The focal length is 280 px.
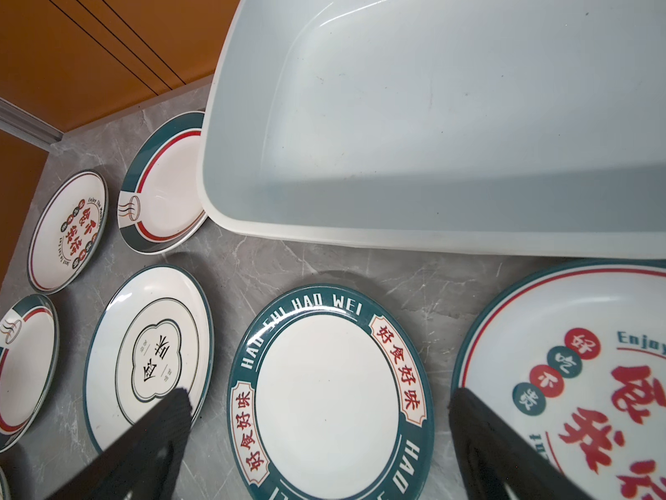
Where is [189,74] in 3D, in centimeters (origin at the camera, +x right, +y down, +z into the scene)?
(-25.4, -29.0, 47.4)

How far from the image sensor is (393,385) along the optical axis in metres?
0.226

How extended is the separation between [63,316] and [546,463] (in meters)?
0.590

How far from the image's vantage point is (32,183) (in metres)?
0.577

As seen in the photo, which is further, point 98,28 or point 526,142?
point 98,28

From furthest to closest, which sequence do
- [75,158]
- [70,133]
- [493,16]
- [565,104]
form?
1. [70,133]
2. [75,158]
3. [493,16]
4. [565,104]

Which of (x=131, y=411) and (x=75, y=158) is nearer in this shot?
(x=131, y=411)

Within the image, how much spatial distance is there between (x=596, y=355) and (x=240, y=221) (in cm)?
25.7

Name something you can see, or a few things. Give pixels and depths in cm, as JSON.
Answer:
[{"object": "HAO WEI plate", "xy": [330, 390], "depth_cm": 24.5}, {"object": "plastic bin", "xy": [446, 129], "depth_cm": 26.7}]

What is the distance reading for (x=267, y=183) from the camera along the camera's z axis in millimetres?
317

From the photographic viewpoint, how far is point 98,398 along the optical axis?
1.066ft

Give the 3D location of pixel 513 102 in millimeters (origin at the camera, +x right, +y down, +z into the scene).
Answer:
(158, -121, 251)

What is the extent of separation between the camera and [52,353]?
1.317ft

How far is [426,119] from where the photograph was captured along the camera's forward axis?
0.277m

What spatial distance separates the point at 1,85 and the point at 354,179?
73.1cm

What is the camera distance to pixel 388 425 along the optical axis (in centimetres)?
22.1

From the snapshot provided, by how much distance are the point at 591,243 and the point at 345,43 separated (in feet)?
1.053

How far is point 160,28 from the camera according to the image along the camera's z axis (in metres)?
0.401
